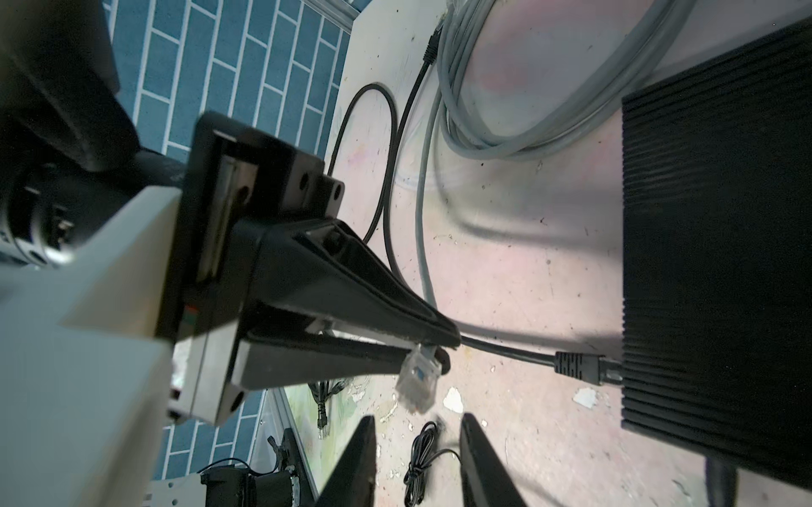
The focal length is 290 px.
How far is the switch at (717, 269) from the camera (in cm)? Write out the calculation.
Actual size ≈ 13.6 cm
Edges: (717, 58), (717, 454)
Size in the image = 454 − 58 = 396 px
Depth = focal length × actual size ÷ size in the image = 290 × 13.6 ÷ 396 = 10.0 cm
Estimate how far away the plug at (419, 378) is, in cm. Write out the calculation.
Actual size ≈ 1.3 cm
Edges: (399, 373), (437, 383)
Size in the image = √((437 − 399)² + (383 − 373)²) = 39 px
Depth = focal length × actual size ÷ size in the image = 290 × 1.3 ÷ 39 = 9.7 cm
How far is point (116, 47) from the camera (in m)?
0.440
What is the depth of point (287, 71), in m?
0.571
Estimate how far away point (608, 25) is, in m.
0.172
